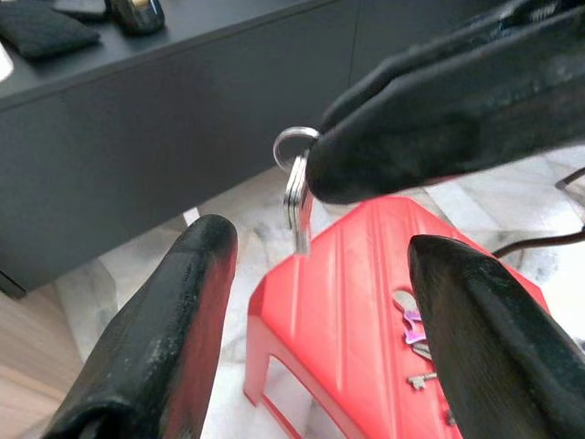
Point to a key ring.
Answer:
[290, 152]

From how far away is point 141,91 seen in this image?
1.835ft

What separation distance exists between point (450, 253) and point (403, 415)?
33.6 cm

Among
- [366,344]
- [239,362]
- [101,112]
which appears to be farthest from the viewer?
[239,362]

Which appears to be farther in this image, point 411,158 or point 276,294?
point 276,294

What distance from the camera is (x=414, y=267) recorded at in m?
0.099

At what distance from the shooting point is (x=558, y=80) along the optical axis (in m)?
0.063

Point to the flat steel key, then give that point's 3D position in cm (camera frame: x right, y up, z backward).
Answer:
(296, 209), at (0.0, 0.2, -10.5)

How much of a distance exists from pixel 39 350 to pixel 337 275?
1.867 ft

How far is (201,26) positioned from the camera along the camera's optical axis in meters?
0.591

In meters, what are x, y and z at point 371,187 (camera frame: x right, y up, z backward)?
(0.018, 0.007, -0.088)

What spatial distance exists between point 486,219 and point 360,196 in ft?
3.621

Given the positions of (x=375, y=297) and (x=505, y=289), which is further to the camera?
(x=375, y=297)

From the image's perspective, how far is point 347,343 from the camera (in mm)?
404

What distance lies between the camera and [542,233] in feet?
3.366

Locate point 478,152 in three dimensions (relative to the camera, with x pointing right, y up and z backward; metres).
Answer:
(0.035, 0.012, -0.071)

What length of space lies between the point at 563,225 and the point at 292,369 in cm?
98.7

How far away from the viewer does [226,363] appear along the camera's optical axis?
820mm

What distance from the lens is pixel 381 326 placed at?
0.414m
